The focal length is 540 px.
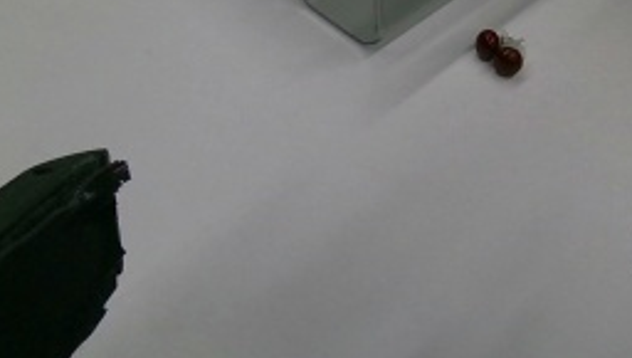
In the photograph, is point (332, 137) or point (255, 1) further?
point (255, 1)

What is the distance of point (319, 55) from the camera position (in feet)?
0.740

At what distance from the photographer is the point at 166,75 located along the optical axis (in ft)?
0.756

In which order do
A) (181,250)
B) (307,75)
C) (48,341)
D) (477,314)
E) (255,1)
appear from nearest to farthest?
(48,341) → (477,314) → (181,250) → (307,75) → (255,1)

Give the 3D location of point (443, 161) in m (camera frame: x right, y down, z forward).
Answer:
(0.045, -0.006, 0.188)

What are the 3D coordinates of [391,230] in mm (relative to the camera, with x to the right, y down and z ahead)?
(25, 17, 177)

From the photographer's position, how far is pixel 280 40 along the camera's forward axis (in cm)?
23.4

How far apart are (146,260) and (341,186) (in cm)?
7.0

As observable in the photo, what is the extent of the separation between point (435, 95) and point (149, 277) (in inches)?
4.84

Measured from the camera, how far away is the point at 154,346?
6.55 inches

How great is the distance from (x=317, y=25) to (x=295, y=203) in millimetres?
91

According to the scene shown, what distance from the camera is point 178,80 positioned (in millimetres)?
228

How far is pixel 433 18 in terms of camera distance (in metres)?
0.229

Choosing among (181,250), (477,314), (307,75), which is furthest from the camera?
(307,75)

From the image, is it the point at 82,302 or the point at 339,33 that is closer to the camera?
the point at 82,302

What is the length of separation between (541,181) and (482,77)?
5.1cm

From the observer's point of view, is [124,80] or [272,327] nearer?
[272,327]

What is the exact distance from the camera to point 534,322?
15.5 centimetres

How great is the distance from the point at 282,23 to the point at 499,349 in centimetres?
16.2

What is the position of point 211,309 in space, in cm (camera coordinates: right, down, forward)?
(-3.3, 4.1, 17.0)

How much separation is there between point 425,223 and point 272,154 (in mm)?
62

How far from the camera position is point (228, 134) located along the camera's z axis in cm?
20.8

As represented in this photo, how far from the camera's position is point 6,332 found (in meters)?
0.066
